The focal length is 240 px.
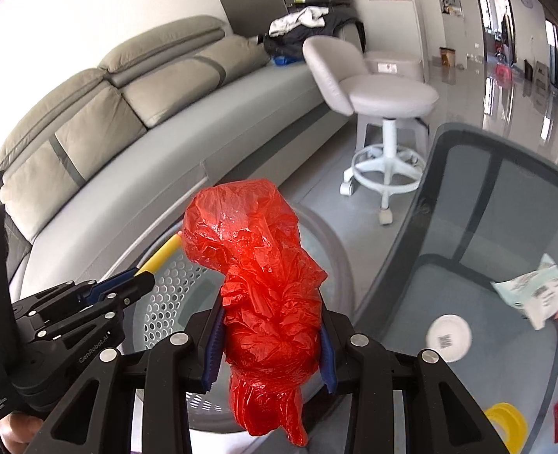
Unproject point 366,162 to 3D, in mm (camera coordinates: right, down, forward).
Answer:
(310, -229, 791)

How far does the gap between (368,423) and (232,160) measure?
0.60m

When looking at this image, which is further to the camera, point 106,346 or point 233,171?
point 233,171

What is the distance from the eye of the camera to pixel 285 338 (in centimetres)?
8.4

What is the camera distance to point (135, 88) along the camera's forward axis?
31.50 inches

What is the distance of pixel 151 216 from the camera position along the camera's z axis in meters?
0.46

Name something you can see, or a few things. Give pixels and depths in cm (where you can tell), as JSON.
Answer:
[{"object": "glass table", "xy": [502, 214]}, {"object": "crumpled red plastic bag", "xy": [256, 262], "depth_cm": 10.0}]

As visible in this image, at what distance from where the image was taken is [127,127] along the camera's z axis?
2.602 feet

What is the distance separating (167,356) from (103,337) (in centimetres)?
6.9

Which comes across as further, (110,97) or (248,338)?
(110,97)

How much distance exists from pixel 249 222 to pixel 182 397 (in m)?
0.07

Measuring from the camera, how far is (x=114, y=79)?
0.79m

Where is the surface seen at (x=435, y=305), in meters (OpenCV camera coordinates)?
(0.144, 0.069, 0.176)

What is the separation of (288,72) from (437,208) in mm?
766

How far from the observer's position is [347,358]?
0.230 feet

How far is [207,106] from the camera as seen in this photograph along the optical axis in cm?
71.3

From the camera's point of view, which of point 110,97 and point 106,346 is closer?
point 106,346

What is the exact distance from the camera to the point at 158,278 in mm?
288
